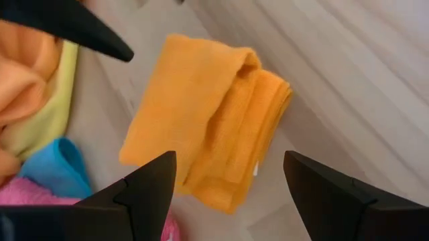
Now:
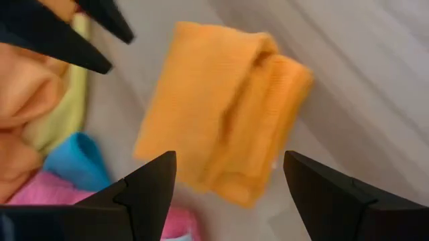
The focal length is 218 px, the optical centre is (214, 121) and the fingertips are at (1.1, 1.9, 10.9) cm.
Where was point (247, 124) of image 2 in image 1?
[231, 131]
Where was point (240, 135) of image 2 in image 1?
[224, 141]
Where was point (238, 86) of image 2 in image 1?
[224, 95]
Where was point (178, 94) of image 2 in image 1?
[166, 101]
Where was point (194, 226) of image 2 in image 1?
[176, 232]
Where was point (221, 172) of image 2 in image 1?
[204, 177]
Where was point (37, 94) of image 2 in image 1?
[21, 97]
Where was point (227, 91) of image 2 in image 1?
[213, 98]
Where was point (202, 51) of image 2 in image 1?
[190, 61]
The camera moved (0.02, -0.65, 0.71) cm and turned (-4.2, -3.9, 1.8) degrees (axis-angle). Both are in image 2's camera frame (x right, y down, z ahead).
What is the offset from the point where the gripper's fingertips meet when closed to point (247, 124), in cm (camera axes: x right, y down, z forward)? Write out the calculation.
In image 1: (231, 131)
Lens distortion: small
With the camera's turn undone = (231, 131) rotated by (4.2, 3.9, -1.8) degrees = (246, 114)
Shift in y = 114 - 124 = -10 px
Pixels from centre = 114 - 121 = -7 px
Depth = (focal length * move down - pixels from centre * move ahead) / shift = (218 * (-0.65) - (-7) * 0.71) / (-10) = (-141.7 - (-4.97)) / (-10) = -136.73 / (-10) = 13.7 cm
Right of the camera = (x - centre x) * depth / focal length = (247 - 214) * 13.7 / 218 = 2.1 cm
Down from the camera = (y - centre y) * depth / focal length = (124 - 121) * 13.7 / 218 = 0.2 cm
Offset = (right, down, depth) - fingertips = (2.1, 0.2, 13.7) - (1.1, 1.9, 10.9) = (1.0, -1.7, 2.8) cm
Would the fingertips close on that exact spot? no
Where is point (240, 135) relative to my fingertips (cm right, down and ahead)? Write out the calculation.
In image 1: (224, 141)
Lens distortion: small
With the camera's turn undone = (224, 141) rotated by (4.2, 3.9, -1.8) degrees = (239, 124)
Shift in y = 124 - 135 = -11 px
Pixels from centre = 124 - 121 = 3 px
Depth = (focal length * move down - pixels from centre * move ahead) / shift = (218 * (-0.65) - 3 * 0.71) / (-11) = (-141.7 - 2.13) / (-11) = -143.83 / (-11) = 13.1 cm
Right of the camera = (x - centre x) * depth / focal length = (240 - 214) * 13.1 / 218 = 1.6 cm
Down from the camera = (y - centre y) * depth / focal length = (135 - 121) * 13.1 / 218 = 0.8 cm
Offset = (right, down, depth) - fingertips = (1.6, 0.8, 13.1) - (1.1, 1.9, 10.9) = (0.5, -1.1, 2.2) cm
Would the fingertips close on that exact spot? no
